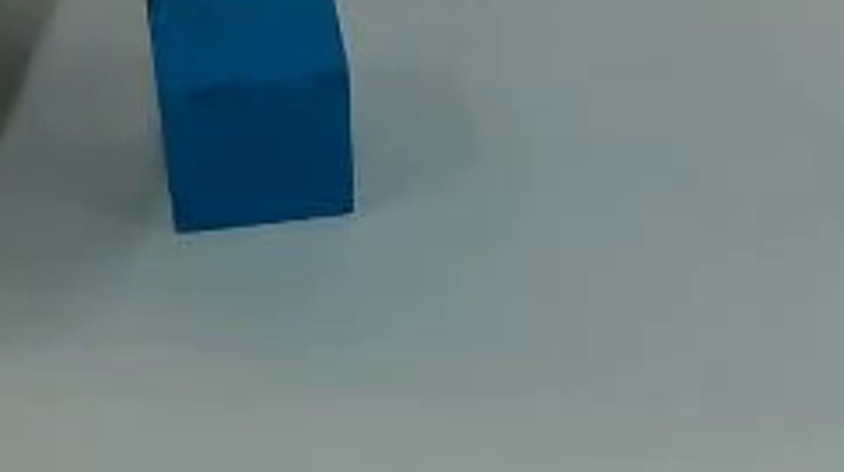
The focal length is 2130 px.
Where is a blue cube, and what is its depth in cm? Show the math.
Position in the image: (250, 54)
Edges: (158, 106), (349, 85)
Size in pixels = sqrt((349 - 158)**2 + (106 - 85)**2) = 192 px
Actual size ~ 5.0 cm
Depth = focal length * actual size / size in pixels = 2130 * 5.0 / 192 = 55.5 cm
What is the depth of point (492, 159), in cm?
59.6
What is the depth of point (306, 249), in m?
0.57
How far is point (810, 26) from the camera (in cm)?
62.8
